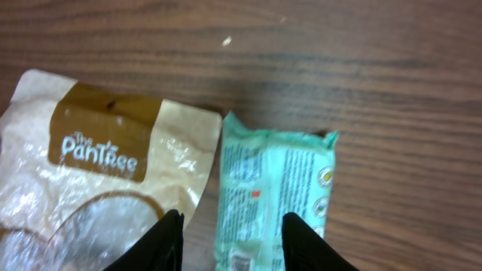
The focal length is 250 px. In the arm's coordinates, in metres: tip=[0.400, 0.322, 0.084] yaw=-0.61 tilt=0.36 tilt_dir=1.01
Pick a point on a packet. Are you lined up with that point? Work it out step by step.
Packet: at (276, 162)
Going straight down, the gripper lands at: (240, 181)
Gap right in the picture ≈ 0.023 m
Gap up in the picture ≈ 0.012 m
Picture right, in the arm's axes = (cos(yaw), sin(yaw)) = (cos(-0.61), sin(-0.61)) = (0.820, -0.573)
Picture up, in the arm's axes = (-sin(yaw), cos(yaw)) = (0.573, 0.820)
Move = gap right · picture right + gap up · picture up = 0.023 · (0.820, -0.573) + 0.012 · (0.573, 0.820) = (0.026, -0.003) m
Goal = tip + move = (0.400, 0.322) + (0.026, -0.003) = (0.426, 0.319) m
Length of the move = √(0.026² + (-0.003)²) = 0.026 m
Lined up (within 0.02 m)? 0.026 ≥ 0.02, so no
